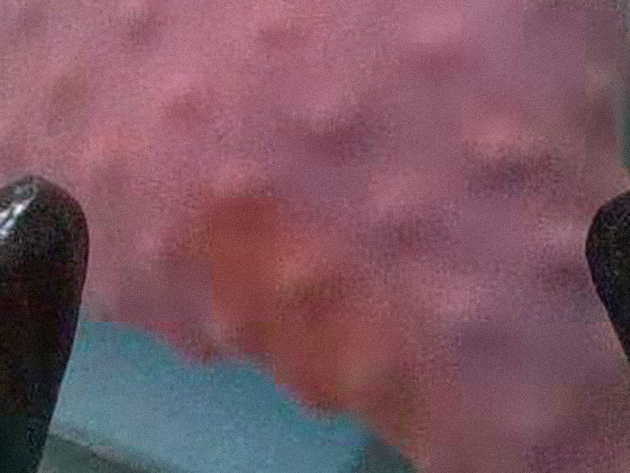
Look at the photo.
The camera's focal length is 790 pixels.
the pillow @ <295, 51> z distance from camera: 0.14m
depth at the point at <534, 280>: 0.13m
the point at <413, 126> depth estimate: 0.13m
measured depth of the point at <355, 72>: 0.13m
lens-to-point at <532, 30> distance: 0.14m
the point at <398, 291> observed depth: 0.13m
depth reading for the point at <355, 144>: 0.13m
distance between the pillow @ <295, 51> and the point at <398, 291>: 0.05m
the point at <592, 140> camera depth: 0.14m
